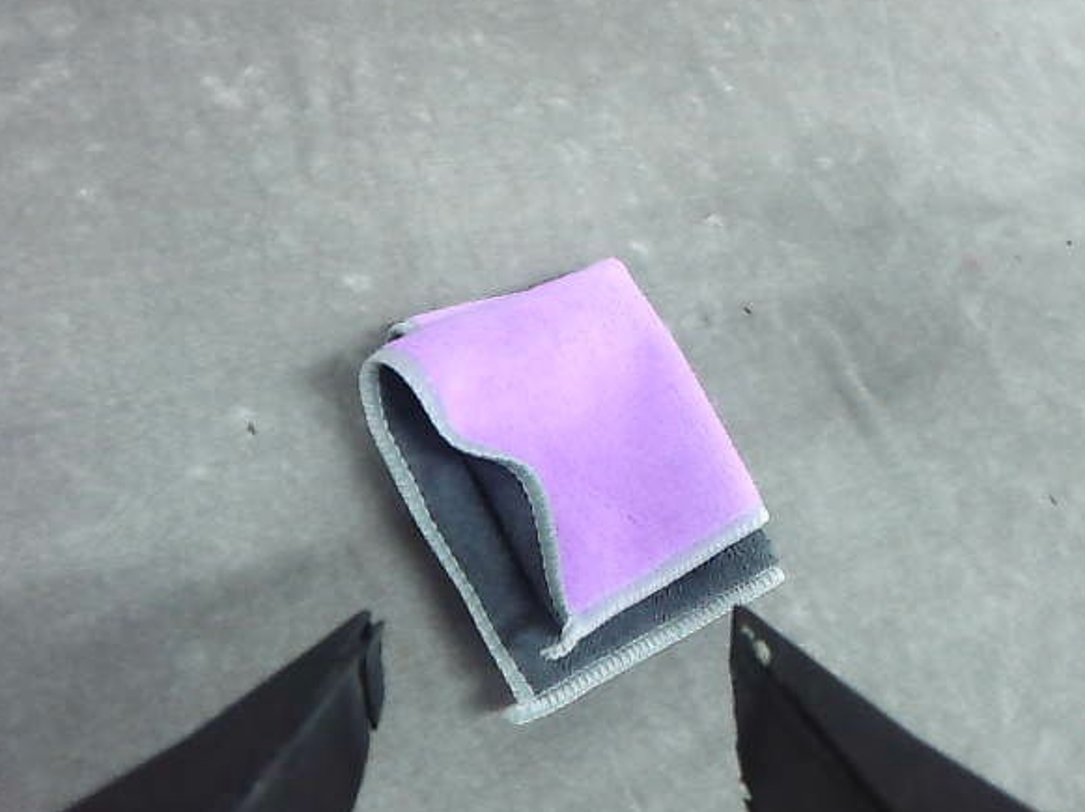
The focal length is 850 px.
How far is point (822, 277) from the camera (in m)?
0.40
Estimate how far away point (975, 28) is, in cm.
57.2
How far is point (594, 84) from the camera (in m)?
0.41
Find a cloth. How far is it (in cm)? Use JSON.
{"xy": [576, 465], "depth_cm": 28.1}
